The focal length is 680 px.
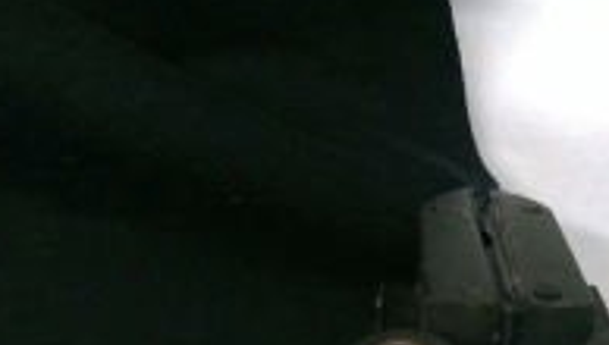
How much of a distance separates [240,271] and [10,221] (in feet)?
0.15

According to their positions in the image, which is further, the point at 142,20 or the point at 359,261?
the point at 142,20

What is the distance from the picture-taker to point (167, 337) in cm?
11.9

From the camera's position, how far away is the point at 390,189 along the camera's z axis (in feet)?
0.40

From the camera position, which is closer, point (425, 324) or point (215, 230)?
point (425, 324)

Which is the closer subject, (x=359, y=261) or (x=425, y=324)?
(x=425, y=324)

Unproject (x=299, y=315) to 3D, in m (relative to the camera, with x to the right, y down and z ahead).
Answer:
(0.000, 0.025, 0.120)

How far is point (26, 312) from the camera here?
0.13 m

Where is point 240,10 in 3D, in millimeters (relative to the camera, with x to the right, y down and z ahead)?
(-13, -34, 149)

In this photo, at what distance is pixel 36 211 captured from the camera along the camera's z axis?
13.8 cm

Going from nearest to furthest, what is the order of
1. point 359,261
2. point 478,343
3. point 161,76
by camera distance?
point 478,343 < point 359,261 < point 161,76

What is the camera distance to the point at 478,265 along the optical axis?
8.4cm

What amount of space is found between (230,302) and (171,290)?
0.01 m

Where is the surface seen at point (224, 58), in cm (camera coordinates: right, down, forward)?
(-1.6, -2.4, 15.1)

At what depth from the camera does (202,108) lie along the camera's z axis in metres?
0.13

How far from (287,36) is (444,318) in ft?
0.29

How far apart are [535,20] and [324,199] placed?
0.07m

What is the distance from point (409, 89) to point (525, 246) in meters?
0.06

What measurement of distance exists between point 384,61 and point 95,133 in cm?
5.8

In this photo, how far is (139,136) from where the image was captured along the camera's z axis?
12.9 cm

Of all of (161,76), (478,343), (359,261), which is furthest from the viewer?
(161,76)

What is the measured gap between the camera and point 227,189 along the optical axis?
0.407 feet

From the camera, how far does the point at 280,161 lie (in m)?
0.12
